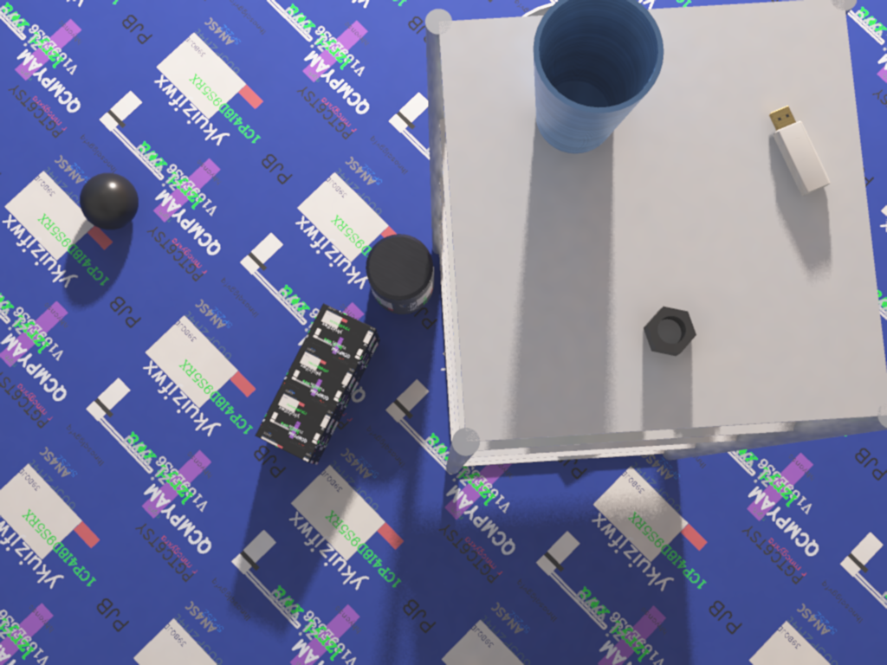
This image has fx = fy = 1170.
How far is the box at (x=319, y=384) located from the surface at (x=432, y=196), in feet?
Straight line: 0.9 ft.

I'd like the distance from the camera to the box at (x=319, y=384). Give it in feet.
Approximately 4.2 ft.

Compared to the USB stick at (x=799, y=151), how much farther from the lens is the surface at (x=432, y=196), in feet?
1.4 ft, approximately.

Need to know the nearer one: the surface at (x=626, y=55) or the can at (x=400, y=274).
That would be the surface at (x=626, y=55).

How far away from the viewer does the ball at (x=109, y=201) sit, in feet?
About 4.4 ft from the camera.

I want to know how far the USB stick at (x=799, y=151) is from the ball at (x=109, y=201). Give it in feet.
Somewhere around 2.8 ft.

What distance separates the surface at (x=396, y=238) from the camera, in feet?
Estimated at 4.2 ft.

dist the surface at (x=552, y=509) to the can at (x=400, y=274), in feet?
Around 1.1 ft, point to point.

